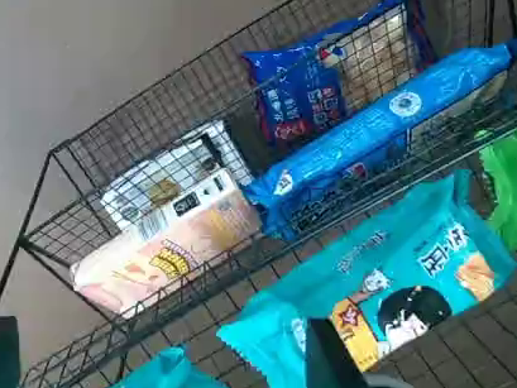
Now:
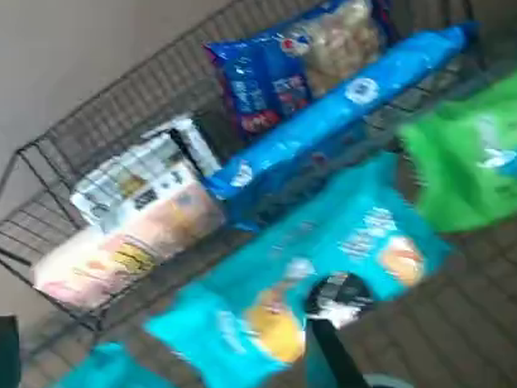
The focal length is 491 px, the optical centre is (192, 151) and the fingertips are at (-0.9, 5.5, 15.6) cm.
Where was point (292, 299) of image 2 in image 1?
[367, 310]
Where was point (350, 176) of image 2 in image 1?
[424, 190]
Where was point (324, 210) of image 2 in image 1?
[397, 223]
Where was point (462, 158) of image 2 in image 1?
out of view
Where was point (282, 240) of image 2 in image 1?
[352, 251]
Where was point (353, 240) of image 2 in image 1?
[429, 254]
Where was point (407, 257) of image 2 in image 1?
[480, 273]
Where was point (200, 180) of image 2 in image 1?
[240, 187]
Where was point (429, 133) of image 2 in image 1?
[506, 151]
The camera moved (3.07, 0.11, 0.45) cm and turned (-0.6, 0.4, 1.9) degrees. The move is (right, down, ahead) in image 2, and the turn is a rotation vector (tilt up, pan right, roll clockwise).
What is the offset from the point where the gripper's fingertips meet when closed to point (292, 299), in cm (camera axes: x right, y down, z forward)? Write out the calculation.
Match in image 1: (367, 310)
Lens distortion: small
Corrected for the turn = (367, 310) rotated by (0.6, -0.4, -1.9) degrees = (368, 298)
Shift in x = 368 − 292 = 76 px
Pixels from centre = 368 − 192 = 176 px
Depth = (focal length × move right − pixels from centre × move ahead) ÷ shift = (491 × 3.07 − 176 × 0.45) ÷ 76 = (1507.37 − 79.2) ÷ 76 = 1428.17 ÷ 76 = 18.8 cm
Right of the camera = (x − centre x) × depth ÷ focal length = (292 − 192) × 18.8 ÷ 491 = 3.8 cm
Down from the camera = (y − centre y) × depth ÷ focal length = (299 − 151) × 18.8 ÷ 491 = 5.7 cm
From the fingertips = (right, down, depth) − fingertips = (3.8, 5.7, 18.8) − (-0.9, 5.5, 15.6) = (4.7, 0.2, 3.2) cm
Between the fingers? no
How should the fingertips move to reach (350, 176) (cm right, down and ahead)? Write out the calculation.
Match in image 1: (424, 190)
Lens distortion: small
Corrected for the turn = (424, 190) rotated by (0.6, -0.4, -1.9) degrees = (421, 177)
Shift in x = 421 − 350 = 71 px
Pixels from centre = 421 − 192 = 229 px
Depth = (focal length × move right − pixels from centre × move ahead) ÷ shift = (491 × 3.07 − 229 × 0.45) ÷ 71 = (1507.37 − 103.05) ÷ 71 = 1404.32 ÷ 71 = 19.8 cm
Right of the camera = (x − centre x) × depth ÷ focal length = (350 − 192) × 19.8 ÷ 491 = 6.4 cm
Down from the camera = (y − centre y) × depth ÷ focal length = (176 − 151) × 19.8 ÷ 491 = 1.0 cm
From the fingertips = (right, down, depth) − fingertips = (6.4, 1.0, 19.8) − (-0.9, 5.5, 15.6) = (7.3, -4.5, 4.2) cm
Between the fingers? no
